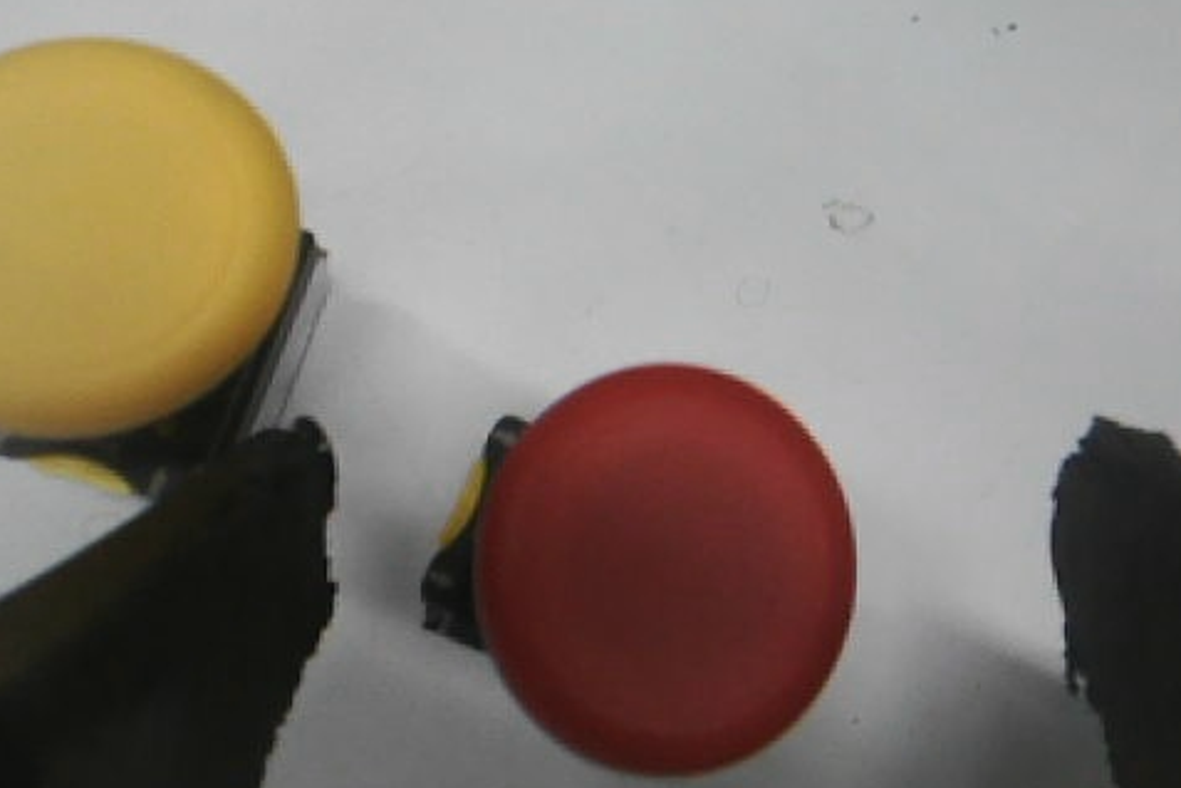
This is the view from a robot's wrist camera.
### To swap the places of the round red domed button cap located at [667, 556] and the yellow button located at [105, 221], which way in the image must the yellow button located at [105, 221] move, left or right?
right

### To carry the yellow button located at [105, 221] over to the round red domed button cap located at [667, 556], should the arm head toward the left side of the frame?
no

